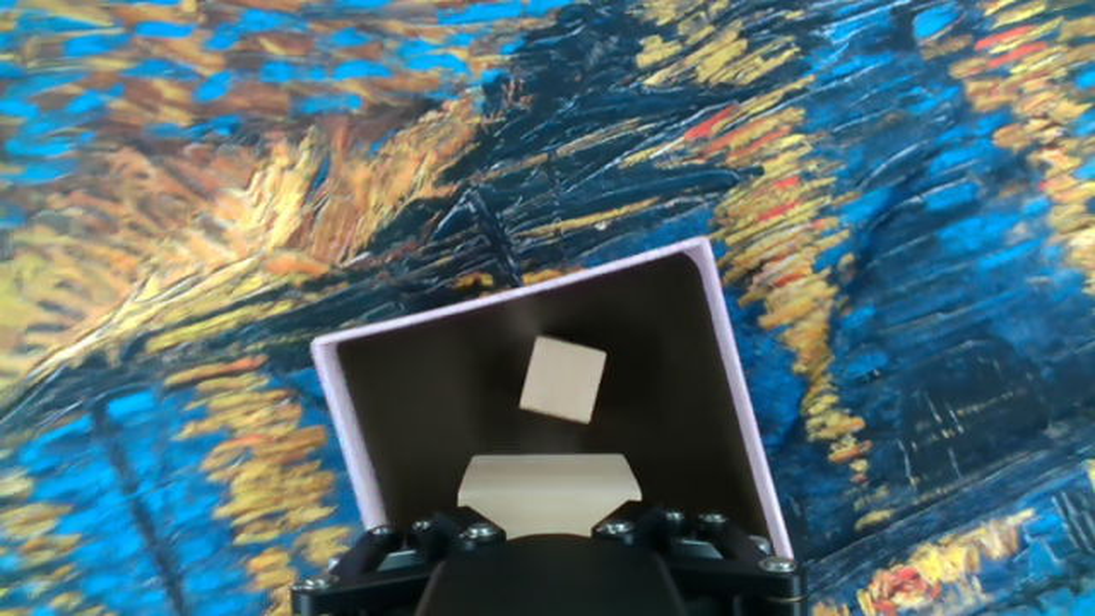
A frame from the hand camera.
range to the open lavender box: 333 millimetres
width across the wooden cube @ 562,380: 29 millimetres
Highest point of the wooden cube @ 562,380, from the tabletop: 31 millimetres
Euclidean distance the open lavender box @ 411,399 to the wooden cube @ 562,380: 67 millimetres
